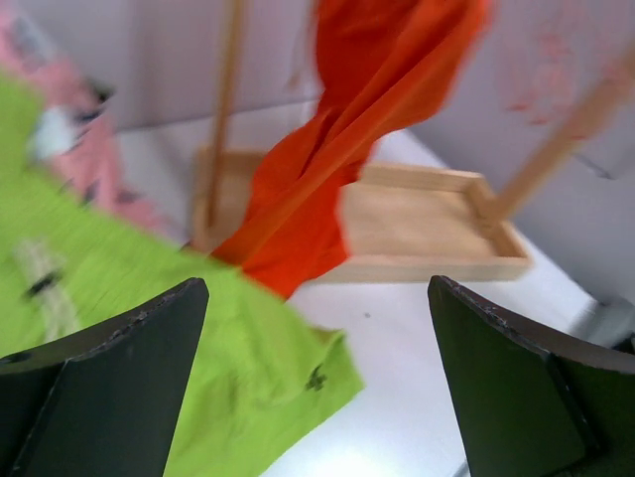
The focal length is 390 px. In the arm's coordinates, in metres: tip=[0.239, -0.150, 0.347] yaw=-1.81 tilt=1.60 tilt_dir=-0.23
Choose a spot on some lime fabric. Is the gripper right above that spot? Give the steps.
Lime fabric: pixel (250, 404)
Where the gripper would land: (241, 437)
Gap right in the picture ≈ 0.005 m
Gap up in the picture ≈ 0.026 m
Picture right, in the arm's axes = (cos(yaw), sin(yaw)) = (cos(-1.81), sin(-1.81)) = (-0.237, -0.972)
Picture up, in the arm's axes = (-sin(yaw), cos(yaw)) = (0.972, -0.237)
Move = gap right * picture right + gap up * picture up = 0.005 * (-0.237, -0.972) + 0.026 * (0.972, -0.237) = (0.024, -0.011) m
Goal = tip + move = (0.239, -0.150) + (0.024, -0.011) = (0.263, -0.161) m
Length of the move = sqrt(0.024^2 + (-0.011)^2) = 0.026 m
Lined up (within 0.02 m)? 0.026 >= 0.02, so no
